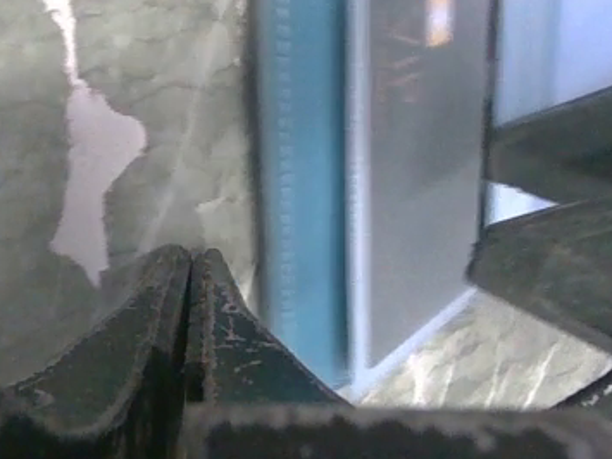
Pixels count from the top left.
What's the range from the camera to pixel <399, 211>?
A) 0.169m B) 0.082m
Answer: A) 0.169m
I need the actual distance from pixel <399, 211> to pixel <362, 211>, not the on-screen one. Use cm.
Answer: 1.2cm
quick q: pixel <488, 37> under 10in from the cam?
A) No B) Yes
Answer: B) Yes
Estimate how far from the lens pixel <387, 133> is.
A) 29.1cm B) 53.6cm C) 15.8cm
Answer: C) 15.8cm
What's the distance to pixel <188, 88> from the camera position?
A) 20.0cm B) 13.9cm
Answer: B) 13.9cm
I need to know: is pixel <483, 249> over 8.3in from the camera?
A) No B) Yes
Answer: A) No
